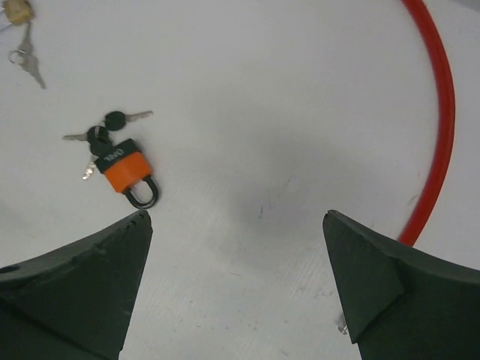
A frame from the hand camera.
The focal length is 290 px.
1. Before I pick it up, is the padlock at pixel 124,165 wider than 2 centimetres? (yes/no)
Yes.
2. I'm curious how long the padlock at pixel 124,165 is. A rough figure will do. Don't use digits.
Seven centimetres.
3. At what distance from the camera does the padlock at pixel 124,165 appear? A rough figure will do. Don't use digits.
Thirty centimetres.
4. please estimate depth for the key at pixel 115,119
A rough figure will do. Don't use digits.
Thirty-two centimetres.
